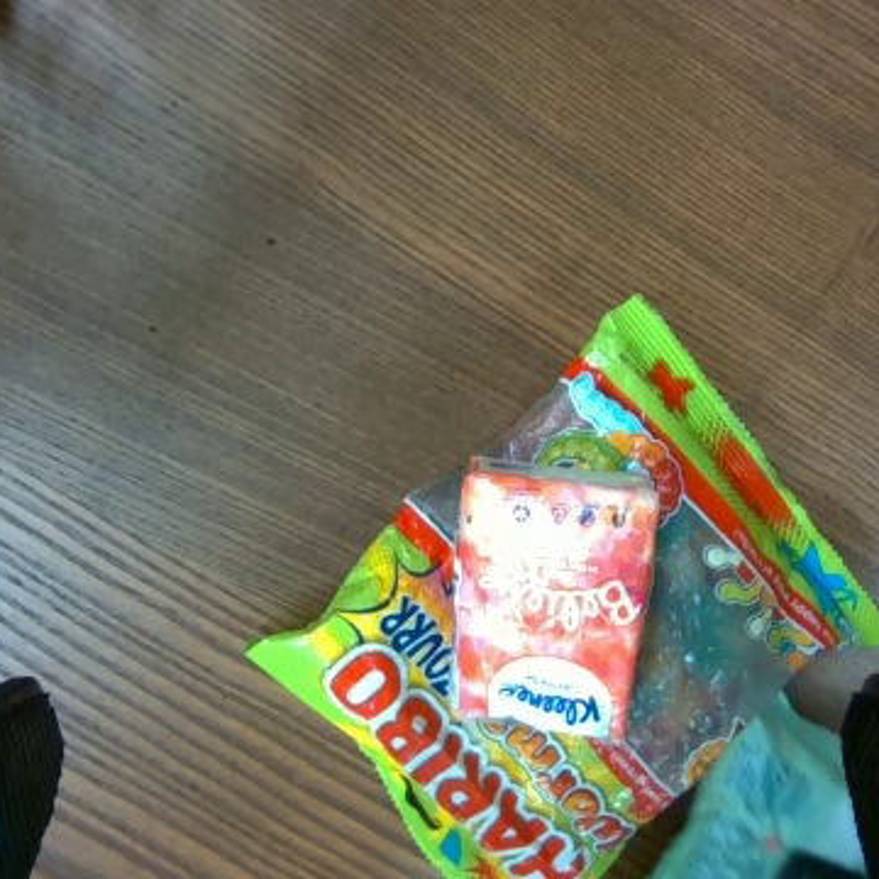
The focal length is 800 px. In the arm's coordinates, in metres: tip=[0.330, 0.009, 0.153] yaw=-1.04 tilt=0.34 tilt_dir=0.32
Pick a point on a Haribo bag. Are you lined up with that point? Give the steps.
Haribo bag: pixel (521, 802)
Where the gripper would land: (418, 479)
Offset right in the picture: about 0.033 m
Offset up in the picture: about -0.098 m
Picture right, in the arm's axes = (cos(yaw), sin(yaw)) = (cos(-1.04), sin(-1.04)) = (0.506, -0.862)
Picture up, in the arm's axes = (-sin(yaw), cos(yaw)) = (0.862, 0.506)
Move = offset right * picture right + offset up * picture up = 0.033 * (0.506, -0.862) + (-0.098) * (0.862, 0.506) = (-0.068, -0.078) m
New position = tip + move = (0.330, 0.009) + (-0.068, -0.078) = (0.262, -0.069) m
Distance to move = sqrt((-0.068)^2 + (-0.078)^2) = 0.103 m
Lined up (within 0.02 m)? 0.103 >= 0.02, so no
